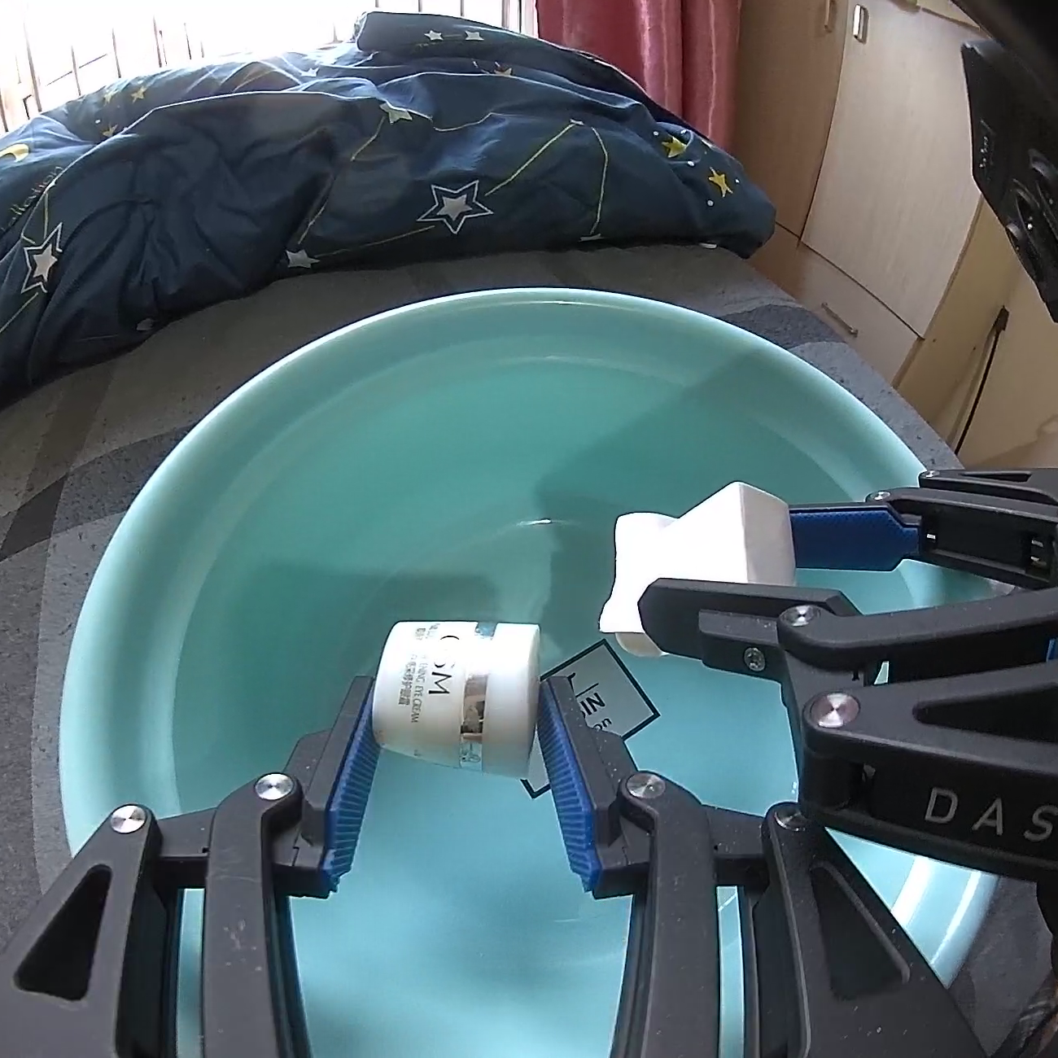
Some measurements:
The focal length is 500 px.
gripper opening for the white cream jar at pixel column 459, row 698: 4 centimeters
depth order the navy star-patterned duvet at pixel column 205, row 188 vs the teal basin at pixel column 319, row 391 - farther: the navy star-patterned duvet
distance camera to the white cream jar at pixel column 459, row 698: 10 centimeters
